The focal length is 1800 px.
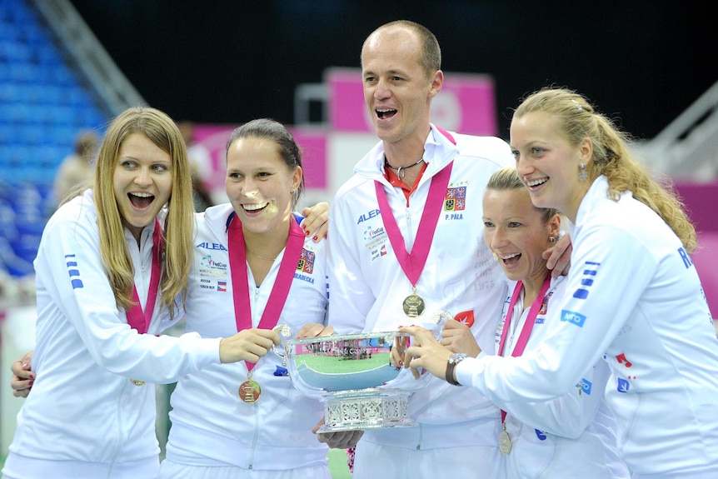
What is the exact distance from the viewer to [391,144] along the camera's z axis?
7246 millimetres

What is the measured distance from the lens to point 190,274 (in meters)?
6.89

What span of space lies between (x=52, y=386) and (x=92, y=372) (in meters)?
0.15

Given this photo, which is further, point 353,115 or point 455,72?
point 455,72

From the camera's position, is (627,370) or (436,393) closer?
(627,370)

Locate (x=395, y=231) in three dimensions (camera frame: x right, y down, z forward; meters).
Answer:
(0.14, -0.03, 6.84)

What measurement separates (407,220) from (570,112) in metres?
1.40

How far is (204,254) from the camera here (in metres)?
6.91

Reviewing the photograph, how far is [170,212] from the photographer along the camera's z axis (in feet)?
22.0

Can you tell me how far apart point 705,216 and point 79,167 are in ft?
21.0

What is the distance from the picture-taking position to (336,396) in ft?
20.0

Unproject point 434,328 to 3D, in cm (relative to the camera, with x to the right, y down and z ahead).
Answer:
(27, 32, 655)

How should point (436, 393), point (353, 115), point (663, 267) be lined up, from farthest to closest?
point (353, 115), point (436, 393), point (663, 267)

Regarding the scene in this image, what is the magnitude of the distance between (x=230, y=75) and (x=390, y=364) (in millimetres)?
25168

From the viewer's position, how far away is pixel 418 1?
112 ft

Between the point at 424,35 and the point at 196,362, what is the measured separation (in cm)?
179

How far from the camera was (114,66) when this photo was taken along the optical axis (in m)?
29.4

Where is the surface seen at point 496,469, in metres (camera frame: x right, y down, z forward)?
(0.49, 0.81, 6.37)

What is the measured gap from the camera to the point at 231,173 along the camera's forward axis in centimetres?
680

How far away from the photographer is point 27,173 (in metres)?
26.3

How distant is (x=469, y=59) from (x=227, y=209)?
87.9ft

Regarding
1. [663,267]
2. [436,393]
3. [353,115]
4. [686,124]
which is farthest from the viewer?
[686,124]
